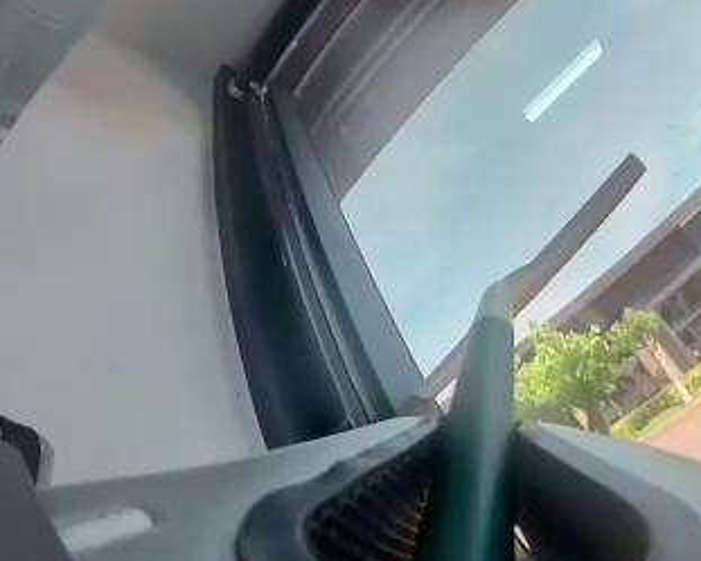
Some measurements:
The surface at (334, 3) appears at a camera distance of 0.455 metres.
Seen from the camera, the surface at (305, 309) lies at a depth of 0.288 metres.
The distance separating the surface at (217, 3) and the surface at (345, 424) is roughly 0.686 metres.
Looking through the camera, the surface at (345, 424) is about 0.234 metres away.
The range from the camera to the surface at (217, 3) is 0.522 metres.
